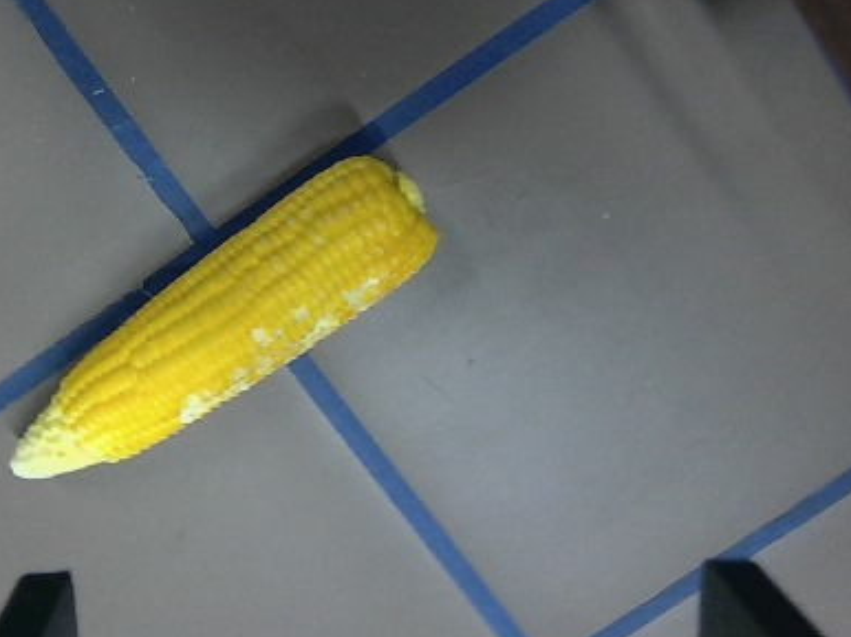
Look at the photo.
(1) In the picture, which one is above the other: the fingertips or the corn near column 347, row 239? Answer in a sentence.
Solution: In the picture, the corn near column 347, row 239 is above the fingertips.
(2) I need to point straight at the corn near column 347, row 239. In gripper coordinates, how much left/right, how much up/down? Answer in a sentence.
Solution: To line the gripper up with the corn near column 347, row 239 in its own frame, it should move 0.2 centimetres right and 3.0 centimetres up.
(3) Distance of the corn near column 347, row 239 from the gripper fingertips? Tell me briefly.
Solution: Straight-line range from the fingertips to the corn: 19.7 centimetres.
